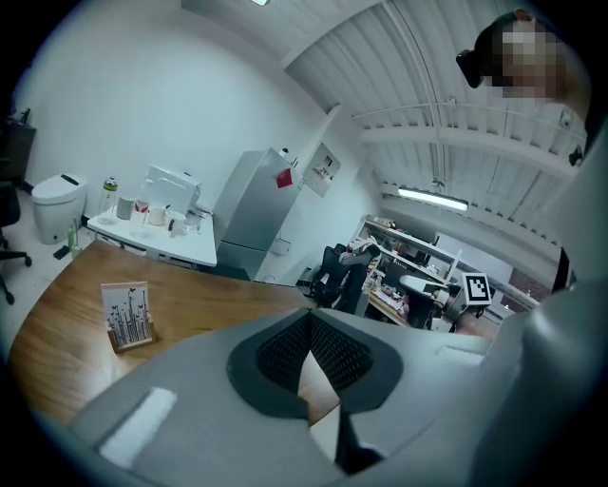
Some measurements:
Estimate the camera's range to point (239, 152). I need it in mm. 1374
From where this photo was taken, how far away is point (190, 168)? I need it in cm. 115.6
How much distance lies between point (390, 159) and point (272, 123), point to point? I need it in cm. 228.9
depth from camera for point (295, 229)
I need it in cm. 203.8
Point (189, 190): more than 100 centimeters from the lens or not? No
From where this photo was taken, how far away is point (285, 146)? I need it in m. 1.627
